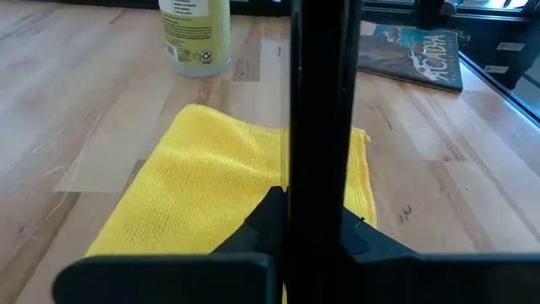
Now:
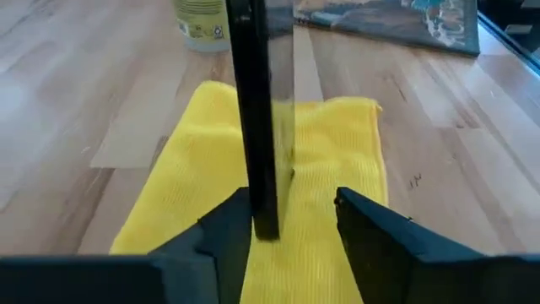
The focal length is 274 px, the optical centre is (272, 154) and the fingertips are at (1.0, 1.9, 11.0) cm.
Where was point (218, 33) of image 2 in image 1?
[207, 58]
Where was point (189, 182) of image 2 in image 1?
[163, 210]
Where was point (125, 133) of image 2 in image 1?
[99, 154]
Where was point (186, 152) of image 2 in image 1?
[162, 176]
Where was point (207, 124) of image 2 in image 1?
[187, 148]
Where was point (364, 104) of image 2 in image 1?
[352, 133]
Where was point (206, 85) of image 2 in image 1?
[189, 108]
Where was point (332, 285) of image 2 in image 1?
out of view
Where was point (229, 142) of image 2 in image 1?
[211, 167]
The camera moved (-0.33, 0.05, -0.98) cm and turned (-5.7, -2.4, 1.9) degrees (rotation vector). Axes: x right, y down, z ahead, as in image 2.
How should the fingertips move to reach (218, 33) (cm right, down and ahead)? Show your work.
Match in image 1: (207, 58)
Lens distortion: small
With the camera's turn undone = (207, 58) rotated by (5.7, 2.4, -1.9) degrees = (213, 29)
Disparity in x = 213 - 218 = -5 px, too small to triangulate
Depth ≈ 28.6 cm
Right of the camera = (x - centre x) · depth / focal length = (218 - 272) · 28.6 / 274 = -5.6 cm
Down from the camera = (y - centre y) · depth / focal length = (33 - 154) · 28.6 / 274 = -12.6 cm
From the fingertips = (right, down, depth) - fingertips = (-5.6, -12.6, 28.6) - (1.0, 1.9, 11.0) = (-6.6, -14.5, 17.6) cm
Between the fingers? no
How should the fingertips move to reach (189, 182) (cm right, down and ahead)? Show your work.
Match in image 1: (163, 210)
Lens distortion: small
With the camera's turn undone = (163, 210) rotated by (5.7, 2.4, -1.9) degrees = (179, 185)
Disparity in x = 179 - 189 = -10 px
Pixels from centre = 179 - 272 = -93 px
Depth = (focal length · move right - pixels from centre · move ahead) / disparity = (274 · (-0.33) - (-93) · (-0.98)) / (-10) = (-90.42 - 91.14) / (-10) = -181.56 / (-10) = 18.2 cm
Right of the camera = (x - centre x) · depth / focal length = (189 - 272) · 18.2 / 274 = -5.5 cm
Down from the camera = (y - centre y) · depth / focal length = (182 - 154) · 18.2 / 274 = 1.9 cm
From the fingertips = (right, down, depth) - fingertips = (-5.5, 1.9, 18.2) - (1.0, 1.9, 11.0) = (-6.5, 0.0, 7.2) cm
Between the fingers? no
